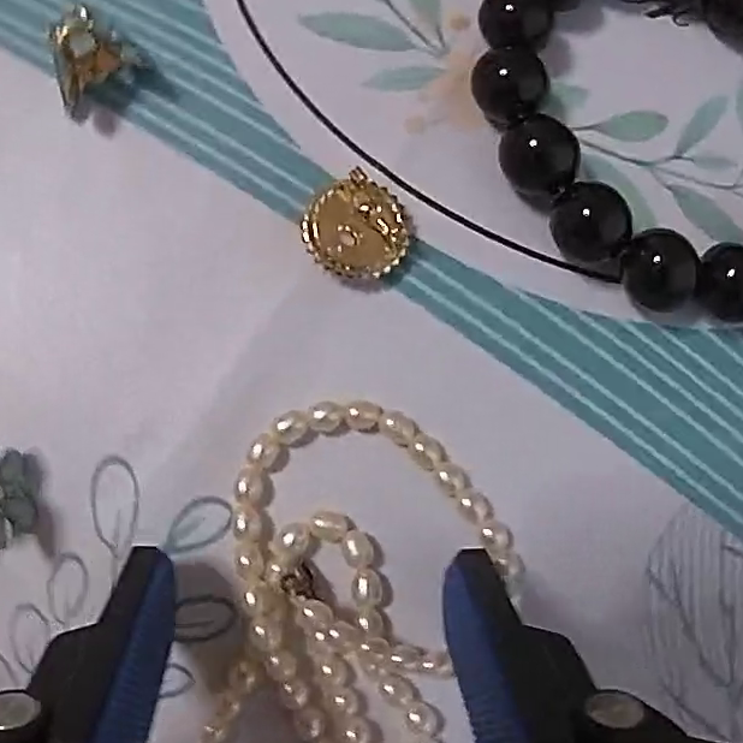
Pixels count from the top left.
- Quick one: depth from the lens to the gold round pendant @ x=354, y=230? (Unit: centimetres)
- 12.9 cm
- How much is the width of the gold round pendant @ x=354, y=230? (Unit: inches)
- 0.8 in
